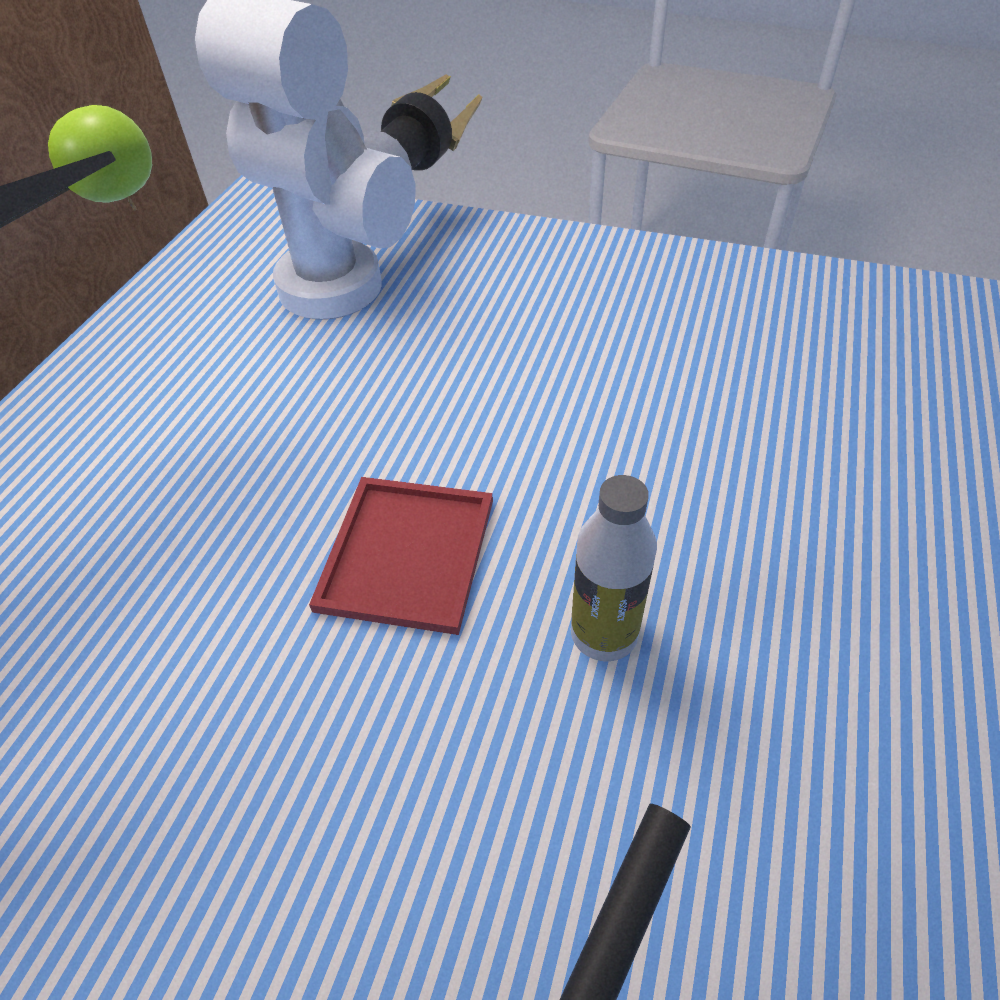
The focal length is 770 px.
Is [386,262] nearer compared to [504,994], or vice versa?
[504,994]

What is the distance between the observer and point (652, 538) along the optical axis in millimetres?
500

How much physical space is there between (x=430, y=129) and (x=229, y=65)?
0.830 ft

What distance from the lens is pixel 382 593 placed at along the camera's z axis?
625 millimetres

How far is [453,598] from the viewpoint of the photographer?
2.034 ft

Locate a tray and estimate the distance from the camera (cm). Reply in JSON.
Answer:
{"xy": [405, 555], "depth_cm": 64.9}

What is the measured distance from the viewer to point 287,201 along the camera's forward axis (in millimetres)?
786

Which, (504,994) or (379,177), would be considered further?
(379,177)

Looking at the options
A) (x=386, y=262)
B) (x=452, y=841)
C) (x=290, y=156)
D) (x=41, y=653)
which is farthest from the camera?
(x=386, y=262)

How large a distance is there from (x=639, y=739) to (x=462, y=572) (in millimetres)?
194

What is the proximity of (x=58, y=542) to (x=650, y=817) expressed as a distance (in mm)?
563

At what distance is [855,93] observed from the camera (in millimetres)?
2689

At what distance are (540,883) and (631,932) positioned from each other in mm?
149

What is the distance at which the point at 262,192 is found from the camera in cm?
105.9

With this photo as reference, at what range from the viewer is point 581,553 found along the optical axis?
0.51 metres

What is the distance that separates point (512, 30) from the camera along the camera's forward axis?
3172mm

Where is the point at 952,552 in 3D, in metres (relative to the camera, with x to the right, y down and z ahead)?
(0.376, 0.044, 0.637)

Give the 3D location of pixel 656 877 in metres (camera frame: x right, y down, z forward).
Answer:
(0.073, 0.176, 0.357)
